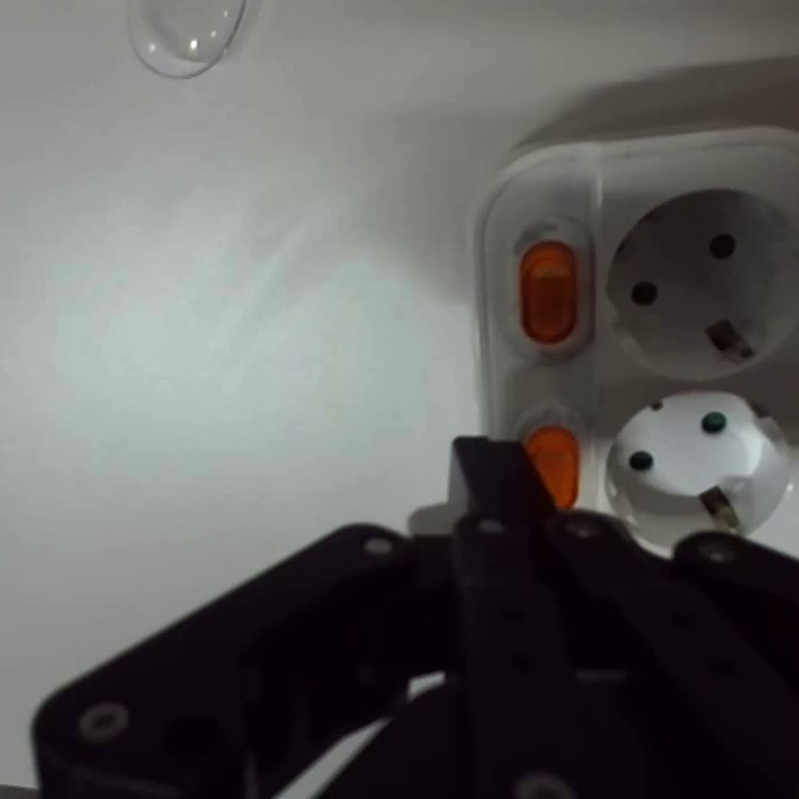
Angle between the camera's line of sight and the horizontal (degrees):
67 degrees
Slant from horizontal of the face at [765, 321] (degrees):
51 degrees
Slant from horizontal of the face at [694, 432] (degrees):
6 degrees
